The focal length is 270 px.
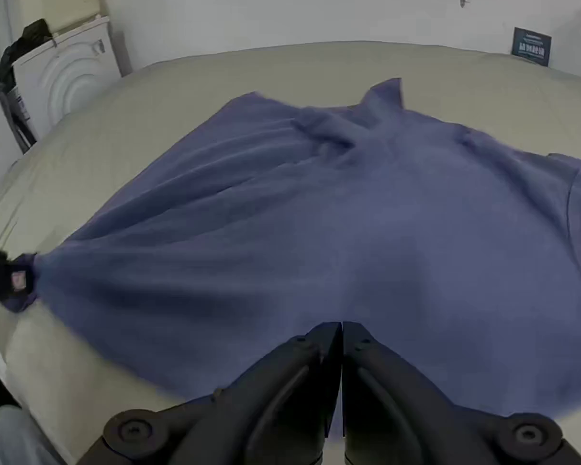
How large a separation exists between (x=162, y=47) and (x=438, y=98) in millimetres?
1328

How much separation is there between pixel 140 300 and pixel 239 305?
88 mm

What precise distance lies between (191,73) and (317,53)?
39.1 centimetres

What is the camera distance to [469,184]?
21.7cm

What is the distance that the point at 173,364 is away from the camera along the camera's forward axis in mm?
175

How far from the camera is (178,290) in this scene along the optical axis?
201mm

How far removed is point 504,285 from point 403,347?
0.301ft

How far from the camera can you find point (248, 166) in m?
0.280

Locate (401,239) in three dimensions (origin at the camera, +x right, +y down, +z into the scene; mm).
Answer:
(86, 7, 200)

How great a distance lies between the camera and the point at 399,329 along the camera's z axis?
0.163 m

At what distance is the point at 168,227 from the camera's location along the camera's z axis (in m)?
0.247

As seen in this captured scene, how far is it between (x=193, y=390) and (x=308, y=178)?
0.672ft

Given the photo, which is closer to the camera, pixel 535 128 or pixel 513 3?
pixel 535 128

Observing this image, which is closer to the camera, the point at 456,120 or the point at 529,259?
the point at 529,259

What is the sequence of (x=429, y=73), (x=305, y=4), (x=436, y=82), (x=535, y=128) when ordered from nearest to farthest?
(x=535, y=128), (x=436, y=82), (x=429, y=73), (x=305, y=4)

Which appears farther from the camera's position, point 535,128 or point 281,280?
point 535,128

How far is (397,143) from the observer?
270 millimetres

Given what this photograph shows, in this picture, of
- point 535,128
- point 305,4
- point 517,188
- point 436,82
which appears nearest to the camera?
point 517,188

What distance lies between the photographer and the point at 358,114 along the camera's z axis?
314mm

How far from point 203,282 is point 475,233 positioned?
0.726ft

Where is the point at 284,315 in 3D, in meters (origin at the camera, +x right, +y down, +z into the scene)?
(-0.005, 0.057, 0.183)

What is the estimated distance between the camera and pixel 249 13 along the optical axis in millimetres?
848

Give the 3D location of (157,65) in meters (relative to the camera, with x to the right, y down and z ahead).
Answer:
(-0.670, -0.753, 1.045)
